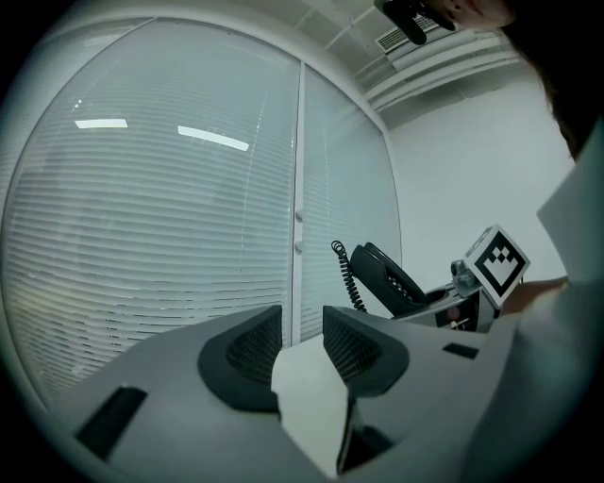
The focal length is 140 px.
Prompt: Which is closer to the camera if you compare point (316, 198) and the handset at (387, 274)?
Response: the handset at (387, 274)

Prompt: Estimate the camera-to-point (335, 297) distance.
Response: 564 millimetres

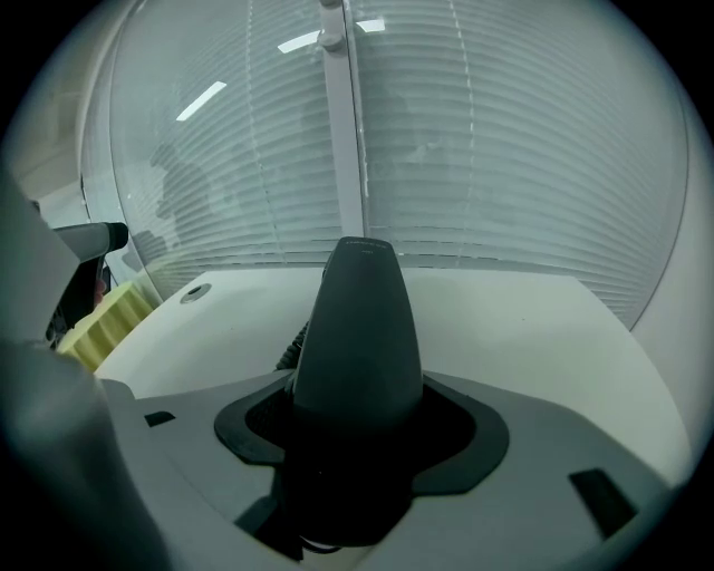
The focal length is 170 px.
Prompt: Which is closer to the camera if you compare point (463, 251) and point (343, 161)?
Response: point (343, 161)

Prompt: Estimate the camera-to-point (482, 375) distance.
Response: 99 millimetres

